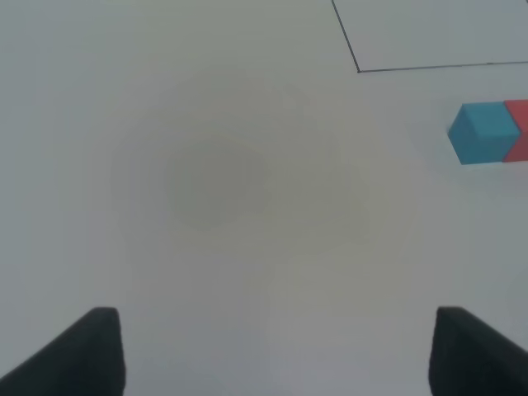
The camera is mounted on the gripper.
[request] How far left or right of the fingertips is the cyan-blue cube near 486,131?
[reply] right: 18.7 cm
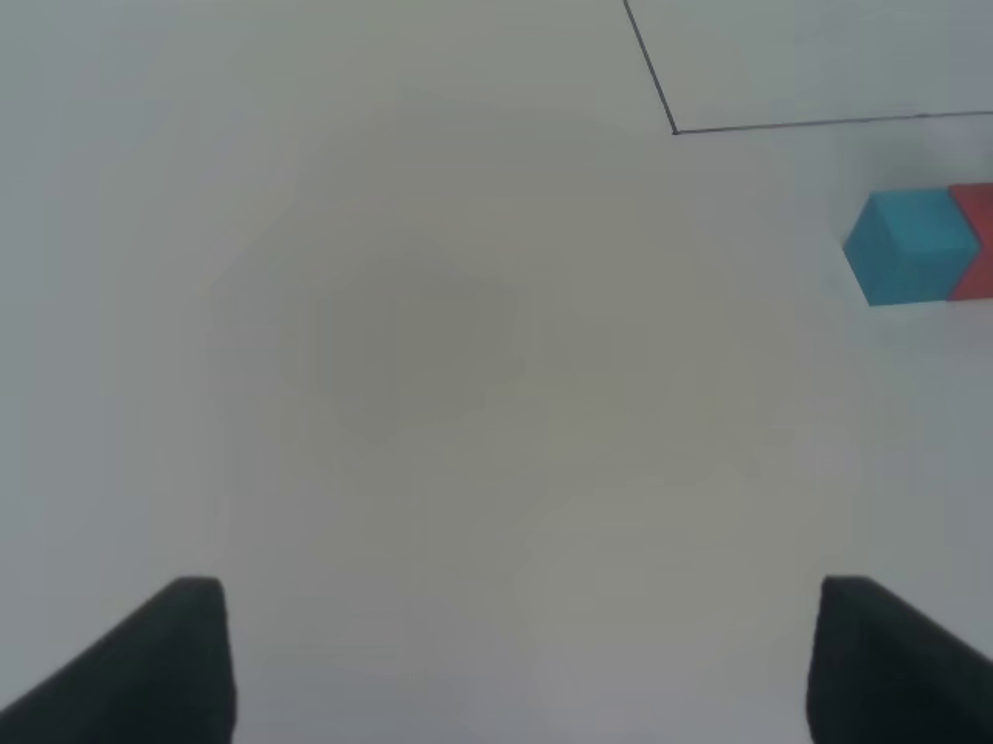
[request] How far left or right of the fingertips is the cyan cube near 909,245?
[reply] right: 18.5 cm
